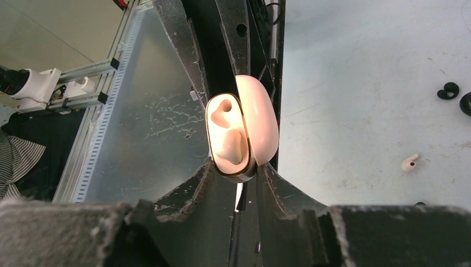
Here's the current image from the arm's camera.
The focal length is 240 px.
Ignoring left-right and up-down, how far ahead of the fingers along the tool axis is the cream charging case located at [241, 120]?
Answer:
0.3 in.
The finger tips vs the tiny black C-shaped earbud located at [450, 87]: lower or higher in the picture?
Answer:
Lower.
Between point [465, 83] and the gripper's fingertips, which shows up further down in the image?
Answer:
The gripper's fingertips.
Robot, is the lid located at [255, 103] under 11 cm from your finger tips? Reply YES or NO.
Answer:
YES.
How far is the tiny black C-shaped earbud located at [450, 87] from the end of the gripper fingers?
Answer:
15.3 in.
